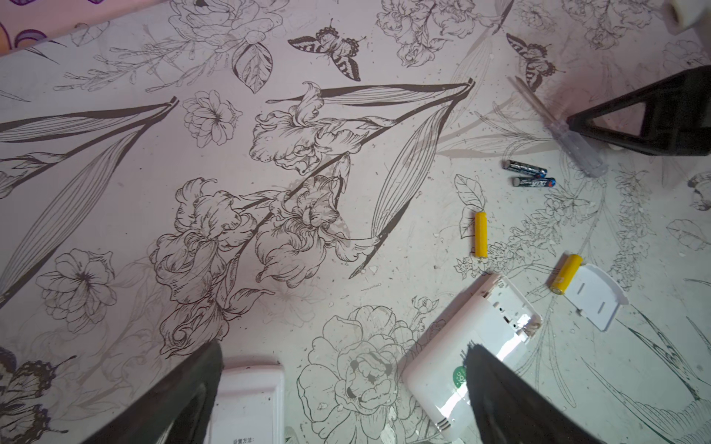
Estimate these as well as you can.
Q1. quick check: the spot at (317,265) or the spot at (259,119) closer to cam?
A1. spot at (317,265)

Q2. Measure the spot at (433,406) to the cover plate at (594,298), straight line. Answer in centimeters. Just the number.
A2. 19.3

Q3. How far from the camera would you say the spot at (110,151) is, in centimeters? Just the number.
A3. 23.9

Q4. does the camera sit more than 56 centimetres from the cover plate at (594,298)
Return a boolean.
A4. false

